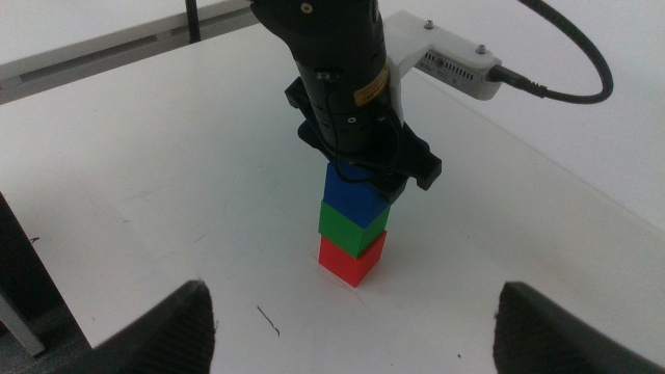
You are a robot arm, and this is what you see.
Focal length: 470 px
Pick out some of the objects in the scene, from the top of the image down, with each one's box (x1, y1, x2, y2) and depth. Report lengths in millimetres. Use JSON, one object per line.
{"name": "green cube", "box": [319, 202, 391, 259], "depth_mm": 452}
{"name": "red cube", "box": [319, 231, 387, 288], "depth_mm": 483}

